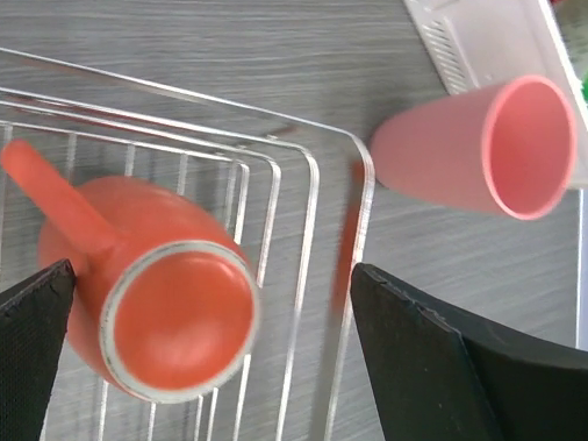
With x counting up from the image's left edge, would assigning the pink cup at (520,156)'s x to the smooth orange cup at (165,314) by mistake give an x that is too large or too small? Too large.
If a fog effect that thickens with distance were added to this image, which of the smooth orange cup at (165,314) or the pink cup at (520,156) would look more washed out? The pink cup.
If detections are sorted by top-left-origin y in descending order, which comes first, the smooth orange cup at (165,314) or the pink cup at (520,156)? The smooth orange cup.
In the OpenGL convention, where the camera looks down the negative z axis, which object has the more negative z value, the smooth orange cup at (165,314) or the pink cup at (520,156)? The pink cup.
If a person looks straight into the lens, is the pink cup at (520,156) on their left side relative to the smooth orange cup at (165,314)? Yes.
